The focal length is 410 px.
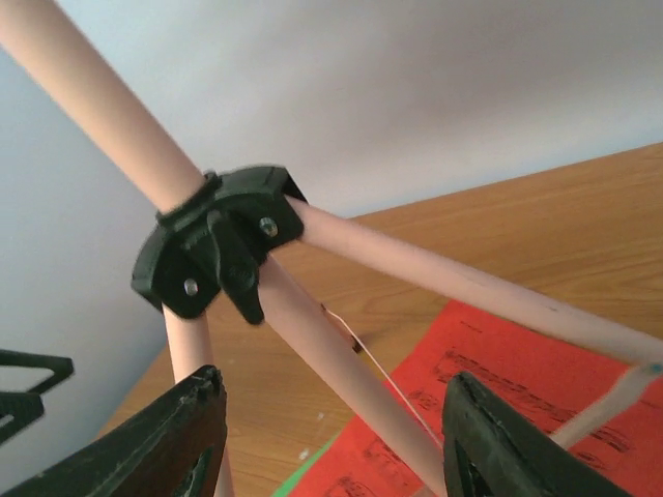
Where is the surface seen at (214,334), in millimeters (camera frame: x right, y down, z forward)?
(-186, 142, 649)

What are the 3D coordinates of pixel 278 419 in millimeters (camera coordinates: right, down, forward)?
(-56, 184, 428)

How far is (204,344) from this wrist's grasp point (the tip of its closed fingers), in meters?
0.061

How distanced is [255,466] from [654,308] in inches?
14.65

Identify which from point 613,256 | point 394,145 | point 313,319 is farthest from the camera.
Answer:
point 394,145

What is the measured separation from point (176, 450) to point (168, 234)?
77 mm

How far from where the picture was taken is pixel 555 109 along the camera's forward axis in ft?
1.458

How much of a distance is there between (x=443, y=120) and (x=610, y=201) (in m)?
0.208

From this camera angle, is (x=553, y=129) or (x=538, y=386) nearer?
(x=538, y=386)

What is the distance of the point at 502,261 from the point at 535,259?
31 millimetres

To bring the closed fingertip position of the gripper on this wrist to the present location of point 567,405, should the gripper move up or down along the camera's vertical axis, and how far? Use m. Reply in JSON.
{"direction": "down", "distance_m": 0.078}

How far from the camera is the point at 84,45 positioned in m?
0.111

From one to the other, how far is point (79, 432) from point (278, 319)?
2.337 feet

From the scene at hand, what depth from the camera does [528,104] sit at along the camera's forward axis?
45.2 cm

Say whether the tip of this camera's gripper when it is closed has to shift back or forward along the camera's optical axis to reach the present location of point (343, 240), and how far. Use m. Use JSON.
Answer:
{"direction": "forward", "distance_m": 0.039}

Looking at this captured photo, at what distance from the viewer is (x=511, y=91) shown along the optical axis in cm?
45.0

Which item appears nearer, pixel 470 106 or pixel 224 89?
pixel 470 106

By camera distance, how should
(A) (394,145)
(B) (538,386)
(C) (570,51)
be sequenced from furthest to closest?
(A) (394,145) → (C) (570,51) → (B) (538,386)

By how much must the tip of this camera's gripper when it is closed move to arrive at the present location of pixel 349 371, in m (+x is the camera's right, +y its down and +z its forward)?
(0.006, 0.021, 0.078)

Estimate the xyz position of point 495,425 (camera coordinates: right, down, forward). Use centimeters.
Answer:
(3.0, 3.2, 7.3)

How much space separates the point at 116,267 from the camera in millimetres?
756

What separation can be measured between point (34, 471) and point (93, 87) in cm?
75.3

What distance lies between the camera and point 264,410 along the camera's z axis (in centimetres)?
45.1

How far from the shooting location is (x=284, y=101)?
58.5 centimetres

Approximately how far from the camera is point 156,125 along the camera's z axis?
0.408ft

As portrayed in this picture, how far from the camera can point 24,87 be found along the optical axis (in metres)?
0.684

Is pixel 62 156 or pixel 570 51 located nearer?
pixel 570 51
